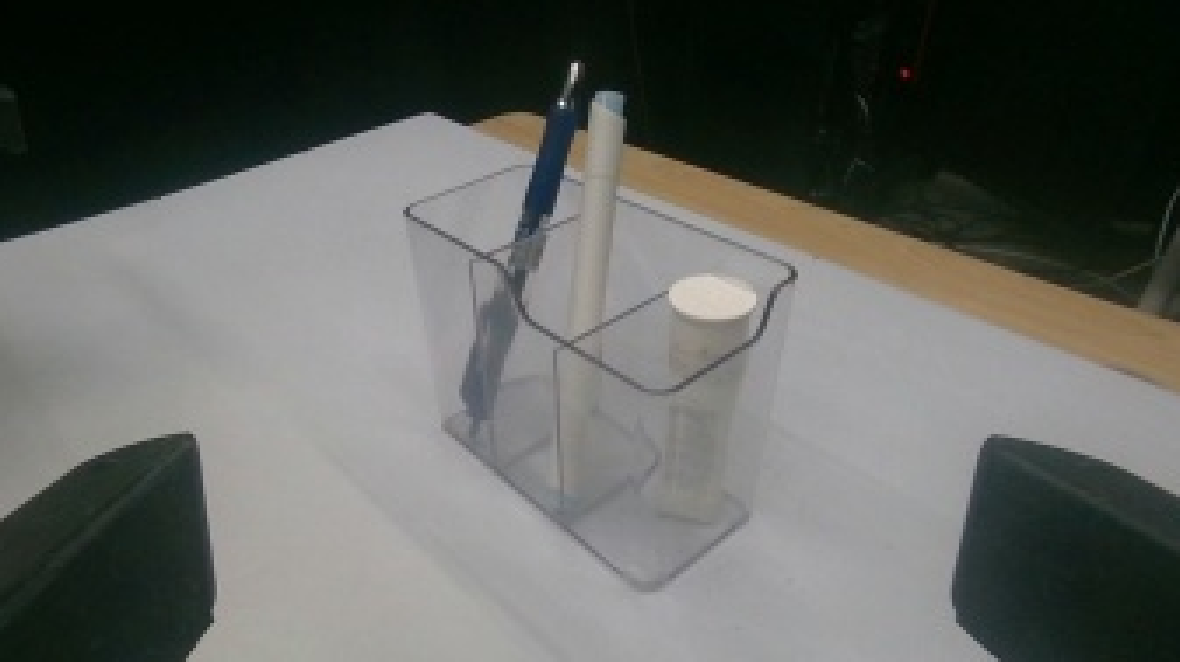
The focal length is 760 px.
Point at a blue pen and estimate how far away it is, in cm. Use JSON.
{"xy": [498, 313], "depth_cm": 25.1}
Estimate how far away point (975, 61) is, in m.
1.68
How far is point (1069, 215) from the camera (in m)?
1.56
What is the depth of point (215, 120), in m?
0.90
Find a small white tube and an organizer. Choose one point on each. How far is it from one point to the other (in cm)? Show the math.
Small white tube: pixel (712, 299), depth: about 23.5 cm
Organizer: pixel (614, 418), depth: about 22.4 cm
Gap across the image: about 4.9 cm
Depth gap = 23.5 - 22.4 = 1.1 cm
Straight-line distance = sqrt(gap across the image^2 + depth gap^2) = sqrt(4.9^2 + 1.1^2) = 5.0 cm
